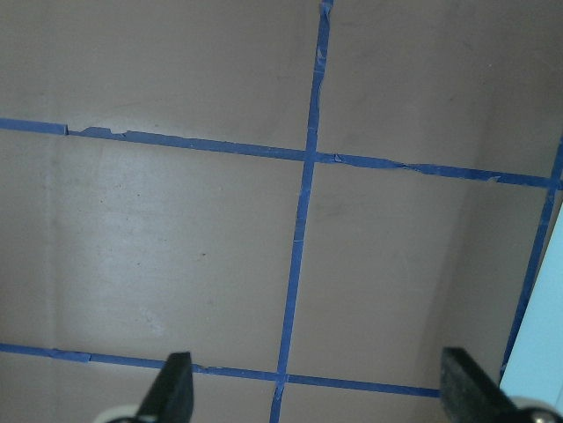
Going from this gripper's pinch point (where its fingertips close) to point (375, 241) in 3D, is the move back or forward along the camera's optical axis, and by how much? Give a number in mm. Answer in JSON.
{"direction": "forward", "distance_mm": 246}

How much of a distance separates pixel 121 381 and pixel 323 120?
351 millimetres

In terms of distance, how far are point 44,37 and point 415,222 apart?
38.8cm

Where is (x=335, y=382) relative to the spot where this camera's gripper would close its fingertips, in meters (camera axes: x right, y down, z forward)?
(0.042, 0.127, 0.280)

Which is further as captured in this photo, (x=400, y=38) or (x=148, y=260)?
(x=148, y=260)

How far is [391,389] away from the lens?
1.447ft

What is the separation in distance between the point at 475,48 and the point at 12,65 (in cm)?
42.4

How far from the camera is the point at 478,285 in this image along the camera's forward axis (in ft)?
1.360

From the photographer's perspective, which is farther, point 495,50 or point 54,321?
point 54,321

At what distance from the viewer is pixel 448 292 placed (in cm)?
41.7

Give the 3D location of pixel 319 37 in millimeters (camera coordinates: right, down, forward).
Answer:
(30, -154, 365)

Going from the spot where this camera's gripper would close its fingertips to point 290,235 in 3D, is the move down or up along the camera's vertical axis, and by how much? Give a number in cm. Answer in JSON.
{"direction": "up", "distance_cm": 3.3}

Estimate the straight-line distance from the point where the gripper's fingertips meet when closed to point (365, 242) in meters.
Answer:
0.257

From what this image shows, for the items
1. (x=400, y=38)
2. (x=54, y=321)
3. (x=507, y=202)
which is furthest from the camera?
(x=54, y=321)

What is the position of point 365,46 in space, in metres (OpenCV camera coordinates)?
(0.071, -0.146, 0.366)

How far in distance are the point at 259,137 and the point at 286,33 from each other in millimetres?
95

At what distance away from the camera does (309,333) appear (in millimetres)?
428

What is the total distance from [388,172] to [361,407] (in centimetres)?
26.0

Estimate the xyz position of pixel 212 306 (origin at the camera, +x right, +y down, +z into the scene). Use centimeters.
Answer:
(-7.7, 10.1, 42.3)

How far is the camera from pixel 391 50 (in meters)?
0.367

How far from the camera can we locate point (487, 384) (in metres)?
0.118

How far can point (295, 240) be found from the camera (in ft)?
1.333

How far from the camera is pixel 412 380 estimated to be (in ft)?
1.438

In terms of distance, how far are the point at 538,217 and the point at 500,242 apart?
44 mm

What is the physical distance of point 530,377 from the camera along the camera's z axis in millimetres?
387

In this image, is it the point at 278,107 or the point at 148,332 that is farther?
the point at 148,332

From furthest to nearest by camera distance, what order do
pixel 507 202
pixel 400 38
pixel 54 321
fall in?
1. pixel 54 321
2. pixel 507 202
3. pixel 400 38
